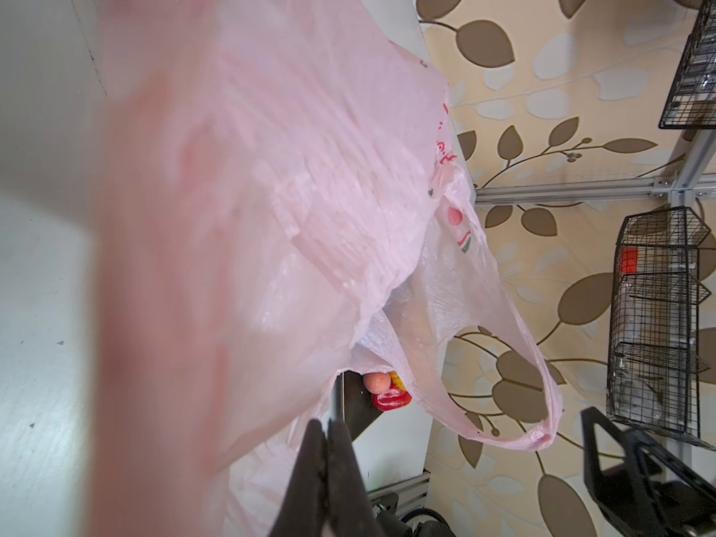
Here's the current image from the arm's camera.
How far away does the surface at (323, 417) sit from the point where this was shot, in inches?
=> About 14.6 inches
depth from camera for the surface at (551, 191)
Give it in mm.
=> About 834 millimetres
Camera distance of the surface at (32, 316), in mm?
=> About 148 millimetres
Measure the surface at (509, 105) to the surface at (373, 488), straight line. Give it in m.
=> About 0.738 metres
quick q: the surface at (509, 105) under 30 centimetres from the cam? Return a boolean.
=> False
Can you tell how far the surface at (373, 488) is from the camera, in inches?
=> About 20.1 inches
